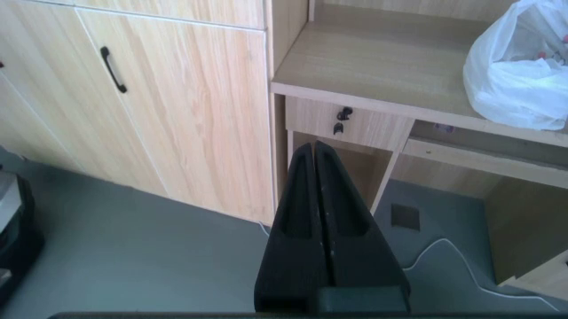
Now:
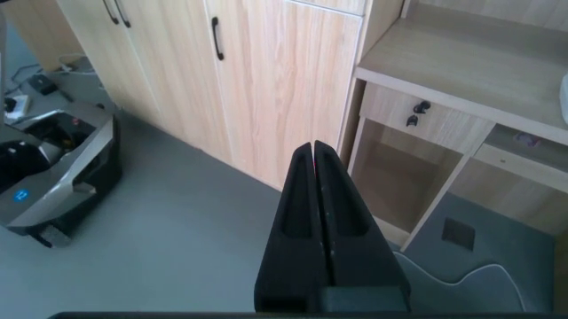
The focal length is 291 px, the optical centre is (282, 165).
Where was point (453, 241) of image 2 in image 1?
[401, 226]
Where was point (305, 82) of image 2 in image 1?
[223, 105]
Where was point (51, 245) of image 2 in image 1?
out of view
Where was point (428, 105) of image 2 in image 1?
[350, 111]
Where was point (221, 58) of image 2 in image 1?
[124, 91]
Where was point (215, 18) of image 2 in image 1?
[104, 48]
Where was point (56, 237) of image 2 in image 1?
out of view
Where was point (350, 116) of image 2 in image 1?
[277, 131]
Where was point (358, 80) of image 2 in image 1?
[276, 95]
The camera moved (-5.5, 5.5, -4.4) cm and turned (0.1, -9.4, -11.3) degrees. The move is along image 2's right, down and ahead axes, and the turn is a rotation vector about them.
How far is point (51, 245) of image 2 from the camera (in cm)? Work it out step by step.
In image 1: out of view, so can't triangulate
Depth ≈ 96.3 cm
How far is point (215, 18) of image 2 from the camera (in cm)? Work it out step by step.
In image 1: (104, 48)
Lens distortion: small
Without the rotation = (104, 48) rotated by (-0.1, 9.4, 11.3) degrees = (187, 31)
Parallax in x = 187 − 215 = -28 px
Pixels from centre = 187 − 282 = -95 px
Depth = (focal length × move right − pixels from centre × move ahead) ÷ parallax = (291 × (-5.5) − (-95) × (-4.4)) ÷ (-28) = (-1600.5 − 418) ÷ (-28) = -2018.5 ÷ (-28) = 72.1 cm
